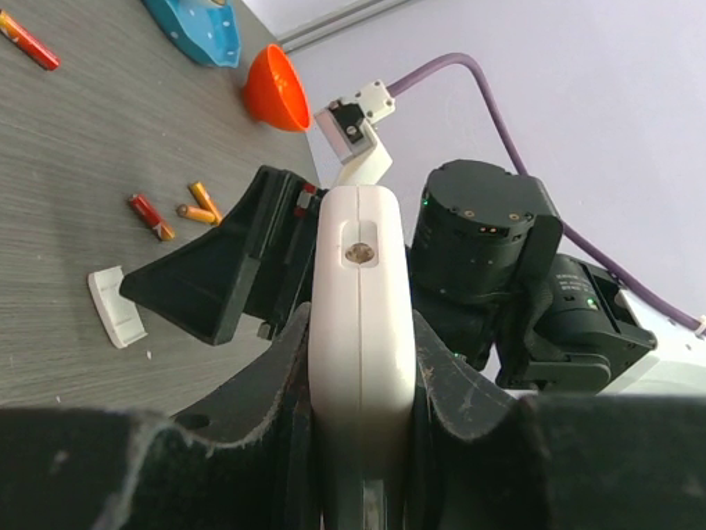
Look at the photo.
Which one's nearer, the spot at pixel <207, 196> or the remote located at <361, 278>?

Weighing the spot at pixel <207, 196> against the remote located at <361, 278> for camera distance, the nearer is the remote located at <361, 278>.

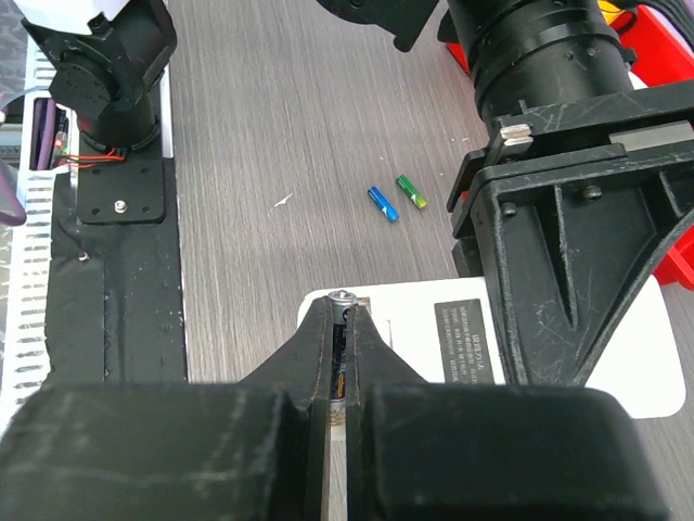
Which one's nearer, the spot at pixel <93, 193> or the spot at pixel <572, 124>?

Weighing the spot at pixel <93, 193> against the spot at pixel <572, 124> for camera distance, the nearer is the spot at pixel <572, 124>.

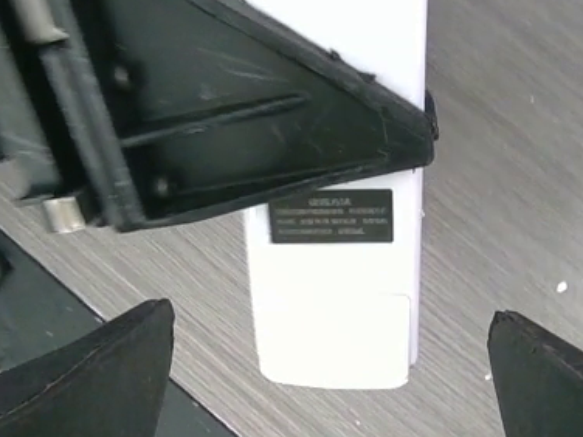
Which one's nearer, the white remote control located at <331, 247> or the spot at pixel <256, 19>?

Weighing the white remote control located at <331, 247> against the spot at pixel <256, 19> for camera distance, the nearer is the spot at pixel <256, 19>.

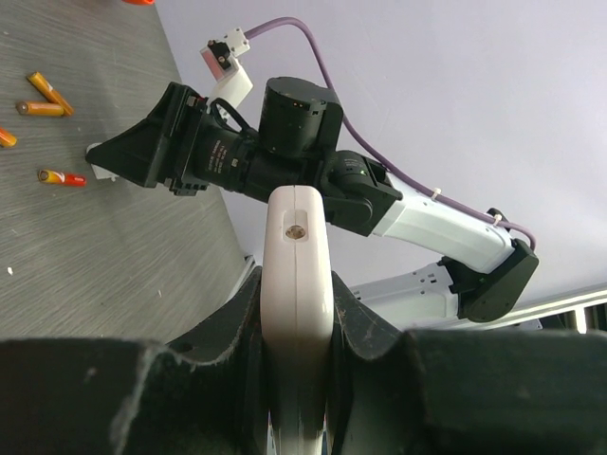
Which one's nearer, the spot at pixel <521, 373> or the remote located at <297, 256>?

Weighing the spot at pixel <521, 373> against the remote located at <297, 256> for camera distance, the nearer is the spot at pixel <521, 373>.

